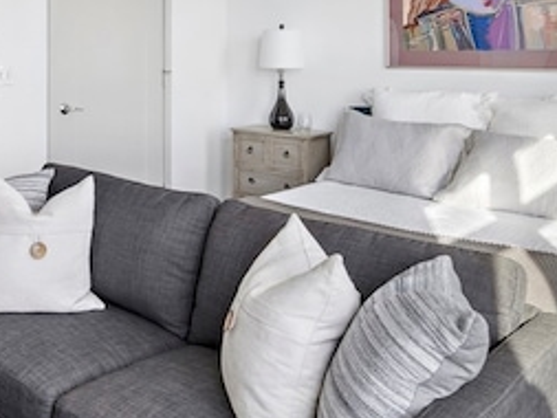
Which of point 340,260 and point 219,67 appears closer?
point 340,260

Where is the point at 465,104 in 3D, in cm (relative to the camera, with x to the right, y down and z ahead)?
(96, -57, 407)

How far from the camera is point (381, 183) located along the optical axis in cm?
380

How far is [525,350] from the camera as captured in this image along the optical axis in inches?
65.6

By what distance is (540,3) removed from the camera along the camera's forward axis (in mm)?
4050

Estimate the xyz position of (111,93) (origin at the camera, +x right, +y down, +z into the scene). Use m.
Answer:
(-1.06, -0.73, 4.51)

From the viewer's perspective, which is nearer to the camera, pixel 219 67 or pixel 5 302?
pixel 5 302

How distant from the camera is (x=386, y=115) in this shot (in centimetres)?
426

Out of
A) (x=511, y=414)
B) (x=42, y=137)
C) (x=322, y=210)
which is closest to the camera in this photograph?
(x=511, y=414)

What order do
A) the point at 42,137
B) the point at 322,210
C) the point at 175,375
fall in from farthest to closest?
the point at 42,137 > the point at 322,210 > the point at 175,375

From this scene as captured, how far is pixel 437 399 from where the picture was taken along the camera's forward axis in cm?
145

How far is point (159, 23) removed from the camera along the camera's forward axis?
4.80m

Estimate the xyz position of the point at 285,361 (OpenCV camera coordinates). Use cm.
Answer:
(0, 31, 159)

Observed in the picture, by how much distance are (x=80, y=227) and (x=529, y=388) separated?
53.4 inches

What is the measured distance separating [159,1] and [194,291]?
3.06m

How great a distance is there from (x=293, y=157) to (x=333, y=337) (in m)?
3.08

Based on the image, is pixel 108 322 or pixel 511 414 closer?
pixel 511 414

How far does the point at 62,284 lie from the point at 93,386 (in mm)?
519

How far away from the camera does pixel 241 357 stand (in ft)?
5.48

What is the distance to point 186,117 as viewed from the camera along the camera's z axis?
5.09m

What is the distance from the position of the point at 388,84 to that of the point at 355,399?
339 cm

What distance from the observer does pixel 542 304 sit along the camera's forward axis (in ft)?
8.17

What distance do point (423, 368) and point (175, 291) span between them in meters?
0.97
